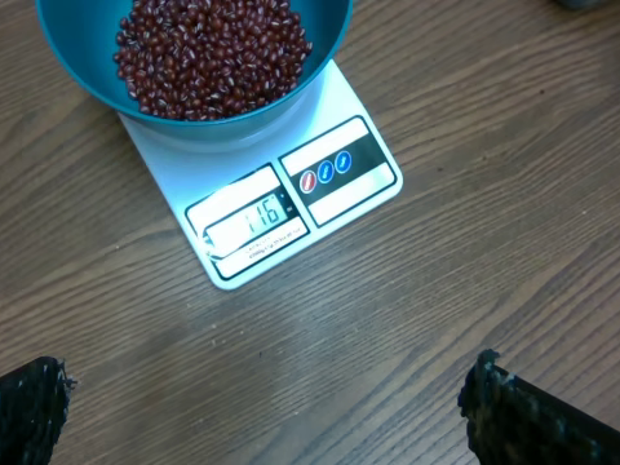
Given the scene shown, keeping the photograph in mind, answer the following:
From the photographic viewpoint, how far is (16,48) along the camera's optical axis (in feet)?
0.989

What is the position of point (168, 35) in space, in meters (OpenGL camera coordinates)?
(-0.093, 0.130, -0.268)

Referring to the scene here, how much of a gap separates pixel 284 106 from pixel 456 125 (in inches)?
6.26

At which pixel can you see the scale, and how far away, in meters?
[243, 181], 0.284 meters

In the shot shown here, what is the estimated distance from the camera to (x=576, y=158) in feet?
1.119

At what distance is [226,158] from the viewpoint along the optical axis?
28.4cm

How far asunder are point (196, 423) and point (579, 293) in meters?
0.287

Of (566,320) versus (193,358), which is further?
(566,320)

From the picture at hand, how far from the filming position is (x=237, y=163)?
28.4cm

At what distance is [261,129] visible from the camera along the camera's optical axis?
0.272 m

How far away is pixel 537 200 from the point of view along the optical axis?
331 mm

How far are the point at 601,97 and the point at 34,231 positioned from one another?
0.446 m

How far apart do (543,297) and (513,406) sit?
0.876 feet

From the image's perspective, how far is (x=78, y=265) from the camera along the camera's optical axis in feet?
0.917

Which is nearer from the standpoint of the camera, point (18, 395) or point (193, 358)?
point (18, 395)

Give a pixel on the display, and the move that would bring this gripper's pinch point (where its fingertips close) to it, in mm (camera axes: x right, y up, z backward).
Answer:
(249, 216), offset (-32, 45, -189)

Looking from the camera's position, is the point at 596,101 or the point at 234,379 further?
the point at 596,101

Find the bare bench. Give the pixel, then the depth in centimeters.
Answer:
(528, 258), 32.2 centimeters

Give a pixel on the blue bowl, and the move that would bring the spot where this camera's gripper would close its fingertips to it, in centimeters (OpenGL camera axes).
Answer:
(78, 78), offset (-10.5, 11.1, -10.3)

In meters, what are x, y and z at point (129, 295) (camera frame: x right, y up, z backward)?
(-0.125, -0.043, -0.281)

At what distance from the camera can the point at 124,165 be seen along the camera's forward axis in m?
0.296
